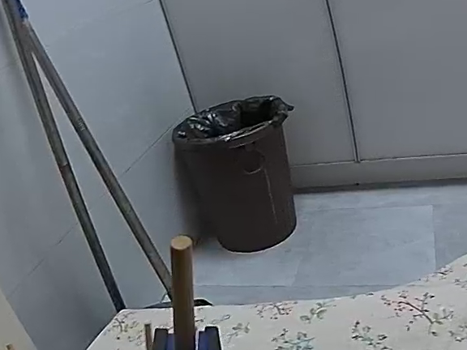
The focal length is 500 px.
- Does the dark waste bin have a width larger than 34 cm? Write 1 for yes and 0 for no.
= 0
- What distance separates the dark waste bin from the camera (centimetres)? Digits only.
= 102.1
- length the dark waste bin please
Report lengths in centimetres. Digits only.
= 36.6
